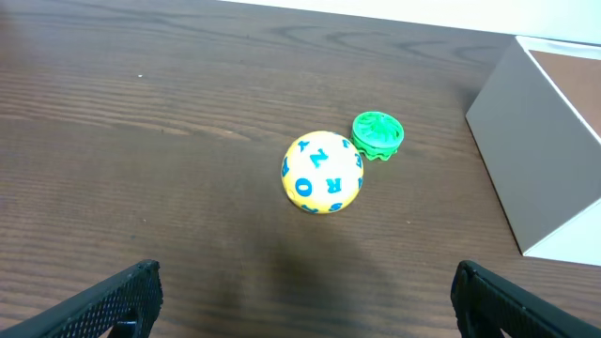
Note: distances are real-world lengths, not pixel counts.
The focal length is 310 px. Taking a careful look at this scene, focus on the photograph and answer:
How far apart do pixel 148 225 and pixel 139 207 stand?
0.020 metres

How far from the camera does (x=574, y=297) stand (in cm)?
23.1

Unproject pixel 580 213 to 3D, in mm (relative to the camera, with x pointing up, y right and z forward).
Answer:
(-30, 188, 204)

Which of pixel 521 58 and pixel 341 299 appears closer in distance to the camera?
pixel 341 299

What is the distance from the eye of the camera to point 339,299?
0.214 m

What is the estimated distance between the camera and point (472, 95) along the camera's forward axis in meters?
0.410

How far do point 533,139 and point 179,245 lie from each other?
0.982 feet

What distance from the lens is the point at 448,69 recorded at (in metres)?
0.451

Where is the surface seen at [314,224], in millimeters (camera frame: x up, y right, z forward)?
(-45, 9, 252)

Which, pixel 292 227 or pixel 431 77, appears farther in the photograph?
pixel 431 77

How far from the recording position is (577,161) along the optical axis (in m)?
0.210

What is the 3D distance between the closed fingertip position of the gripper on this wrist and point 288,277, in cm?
13.4

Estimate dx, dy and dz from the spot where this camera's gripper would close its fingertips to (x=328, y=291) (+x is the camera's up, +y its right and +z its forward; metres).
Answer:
(-0.053, 0.019, 0.121)

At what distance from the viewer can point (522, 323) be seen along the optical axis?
0.067 m

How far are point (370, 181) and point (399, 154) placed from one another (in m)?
0.054

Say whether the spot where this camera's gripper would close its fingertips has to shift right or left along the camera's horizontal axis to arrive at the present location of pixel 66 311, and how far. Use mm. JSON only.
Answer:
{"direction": "left", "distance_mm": 49}

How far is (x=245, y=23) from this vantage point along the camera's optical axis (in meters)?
0.486

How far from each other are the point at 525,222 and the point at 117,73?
1.490ft

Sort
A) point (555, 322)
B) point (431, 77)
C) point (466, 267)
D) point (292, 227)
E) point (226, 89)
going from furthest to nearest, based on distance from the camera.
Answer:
point (431, 77)
point (226, 89)
point (292, 227)
point (466, 267)
point (555, 322)

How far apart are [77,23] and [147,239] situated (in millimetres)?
393

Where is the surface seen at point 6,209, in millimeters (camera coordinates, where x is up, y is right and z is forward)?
(-31, -230, 234)

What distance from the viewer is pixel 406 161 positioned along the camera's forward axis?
1.024 ft

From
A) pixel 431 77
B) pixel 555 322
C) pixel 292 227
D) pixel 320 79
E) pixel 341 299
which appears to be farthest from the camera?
pixel 431 77

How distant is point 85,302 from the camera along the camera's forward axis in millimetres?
67

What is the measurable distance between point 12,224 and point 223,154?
16.7 centimetres

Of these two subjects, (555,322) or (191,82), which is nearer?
(555,322)

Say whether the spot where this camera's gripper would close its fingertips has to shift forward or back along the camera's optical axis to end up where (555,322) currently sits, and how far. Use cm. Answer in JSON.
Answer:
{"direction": "back", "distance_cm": 3.5}
